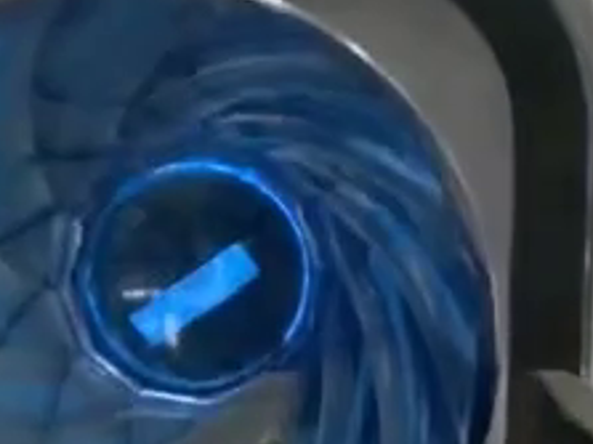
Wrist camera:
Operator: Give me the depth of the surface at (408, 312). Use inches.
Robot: 8.1 in
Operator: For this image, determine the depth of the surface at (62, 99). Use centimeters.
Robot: 21.0 cm
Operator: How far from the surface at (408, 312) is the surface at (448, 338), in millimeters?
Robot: 12 mm
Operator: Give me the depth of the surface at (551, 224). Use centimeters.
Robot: 20.9 cm
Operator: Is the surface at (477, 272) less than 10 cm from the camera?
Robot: No
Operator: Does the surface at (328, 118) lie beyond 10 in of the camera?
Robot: No
